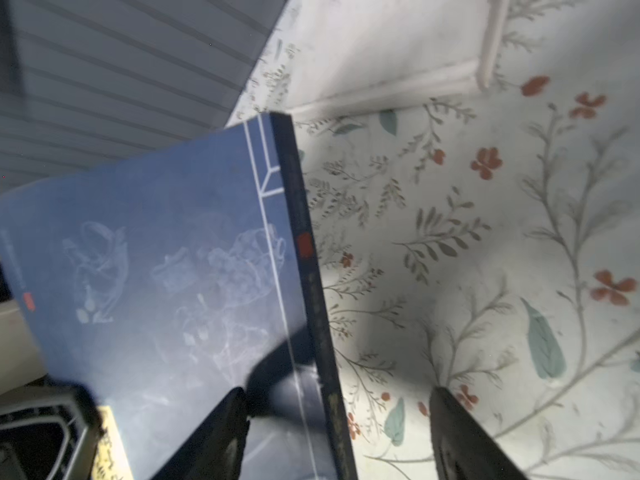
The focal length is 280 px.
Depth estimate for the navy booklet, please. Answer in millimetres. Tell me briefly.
98 mm, roughly.
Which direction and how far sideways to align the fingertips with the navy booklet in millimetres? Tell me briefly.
Around 63 mm left.
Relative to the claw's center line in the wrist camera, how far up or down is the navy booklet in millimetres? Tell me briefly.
Roughly 41 mm up.
